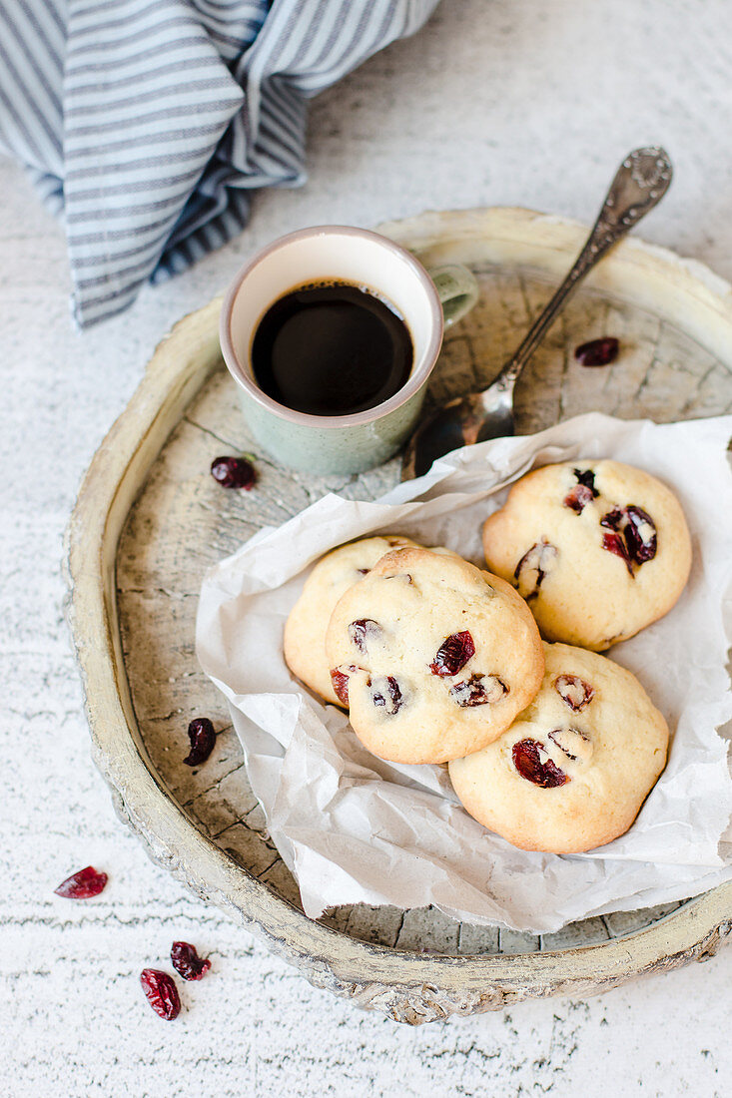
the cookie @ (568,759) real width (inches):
2
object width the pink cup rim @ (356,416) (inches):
2
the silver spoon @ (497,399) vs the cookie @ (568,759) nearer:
cookie
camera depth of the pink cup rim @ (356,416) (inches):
12
